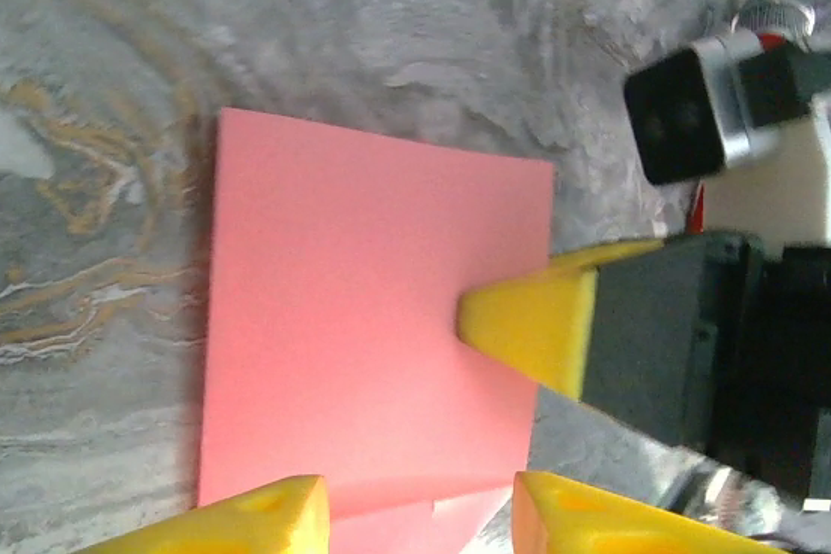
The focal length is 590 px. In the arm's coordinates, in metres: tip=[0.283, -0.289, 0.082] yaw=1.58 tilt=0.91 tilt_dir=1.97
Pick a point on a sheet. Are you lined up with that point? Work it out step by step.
Sheet: at (372, 313)
Where the gripper would land if lowered vertically: (183, 405)
Offset right in the image: about 0.045 m
Offset up in the image: about 0.018 m
Image right, in the arm's axes = (cos(yaw), sin(yaw)) = (cos(1.58), sin(1.58)) = (-0.009, 1.000)
Image up, in the arm's axes = (-sin(yaw), cos(yaw)) = (-1.000, -0.009)
Move = offset right * image right + offset up * image up = 0.045 * (-0.009, 1.000) + 0.018 * (-1.000, -0.009) = (-0.018, 0.045) m
Goal = tip + move = (0.283, -0.289) + (-0.018, 0.045) = (0.265, -0.244) m
Length of the move = sqrt((-0.018)^2 + 0.045^2) = 0.048 m
Lined up (within 0.02 m)? 0.048 >= 0.02, so no
